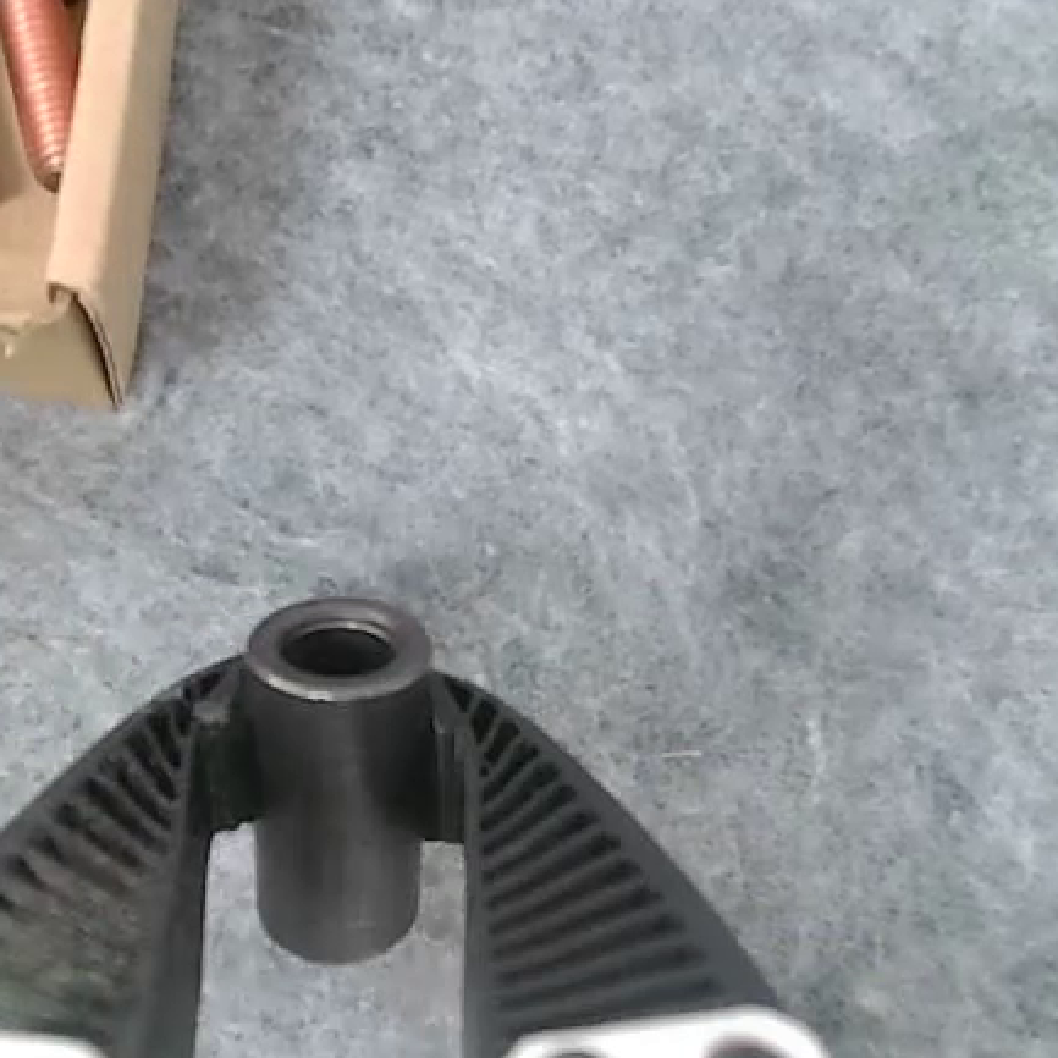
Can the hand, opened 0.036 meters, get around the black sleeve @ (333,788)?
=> Yes
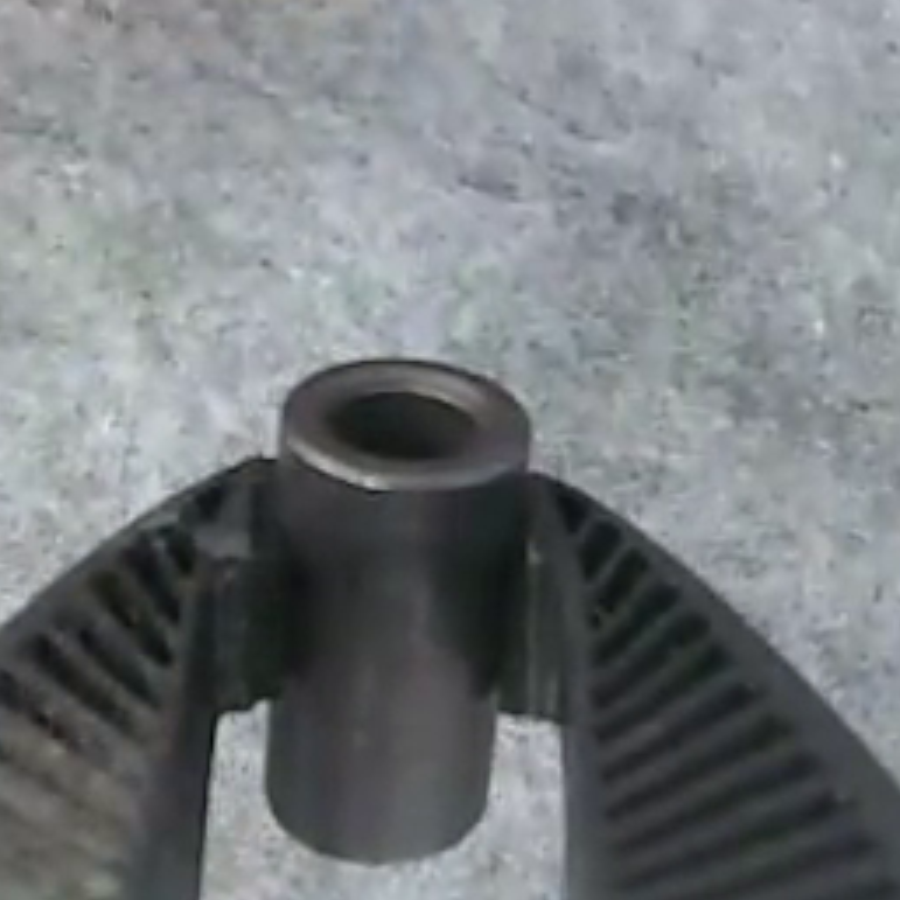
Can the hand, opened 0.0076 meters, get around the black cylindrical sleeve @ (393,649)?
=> No
